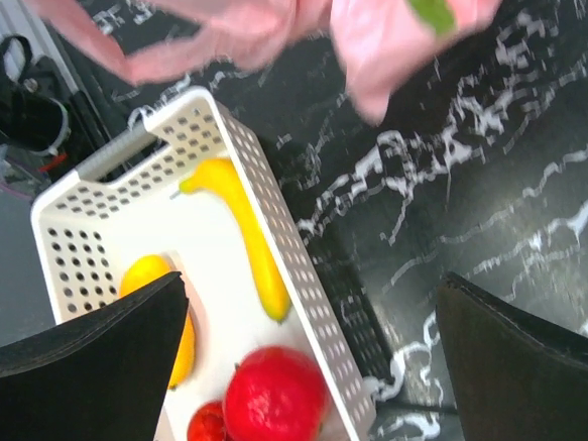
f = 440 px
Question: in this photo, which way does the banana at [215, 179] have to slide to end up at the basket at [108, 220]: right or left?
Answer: left

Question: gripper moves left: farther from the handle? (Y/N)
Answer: N

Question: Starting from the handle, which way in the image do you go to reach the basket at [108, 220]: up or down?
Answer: down

